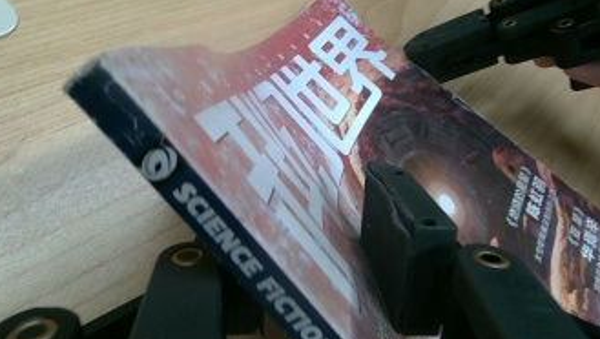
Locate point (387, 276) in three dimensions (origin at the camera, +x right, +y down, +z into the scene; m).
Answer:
(0.019, 0.023, 0.088)

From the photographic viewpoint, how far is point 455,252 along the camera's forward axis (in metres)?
0.076

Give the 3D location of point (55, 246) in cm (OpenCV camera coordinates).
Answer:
(-6.8, 2.2, 10.6)

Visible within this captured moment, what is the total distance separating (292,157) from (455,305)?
0.162ft

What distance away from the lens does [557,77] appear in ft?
0.974

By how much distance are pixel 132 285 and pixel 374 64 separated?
14.4 centimetres

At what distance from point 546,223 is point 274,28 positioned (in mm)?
152

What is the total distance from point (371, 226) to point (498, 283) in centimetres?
3.5

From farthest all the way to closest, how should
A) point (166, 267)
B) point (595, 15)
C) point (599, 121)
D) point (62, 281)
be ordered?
point (599, 121) → point (595, 15) → point (62, 281) → point (166, 267)

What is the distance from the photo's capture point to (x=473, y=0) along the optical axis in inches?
11.57

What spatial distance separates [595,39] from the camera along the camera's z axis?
15.8 cm

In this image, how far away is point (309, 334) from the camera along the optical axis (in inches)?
2.62

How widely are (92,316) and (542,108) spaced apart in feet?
0.920

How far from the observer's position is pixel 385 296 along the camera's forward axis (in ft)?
0.293

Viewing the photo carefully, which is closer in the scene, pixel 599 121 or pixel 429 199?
pixel 429 199

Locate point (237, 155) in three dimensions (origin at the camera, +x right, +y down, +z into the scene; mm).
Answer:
(-12, -3, 75)

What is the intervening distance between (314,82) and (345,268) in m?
0.099

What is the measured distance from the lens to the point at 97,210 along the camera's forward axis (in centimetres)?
11.5

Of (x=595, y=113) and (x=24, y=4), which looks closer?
(x=24, y=4)

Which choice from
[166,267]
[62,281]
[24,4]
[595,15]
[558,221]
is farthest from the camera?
[558,221]

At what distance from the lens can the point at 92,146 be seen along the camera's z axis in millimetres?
123

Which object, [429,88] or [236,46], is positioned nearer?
[236,46]

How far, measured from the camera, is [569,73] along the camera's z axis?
0.565 feet
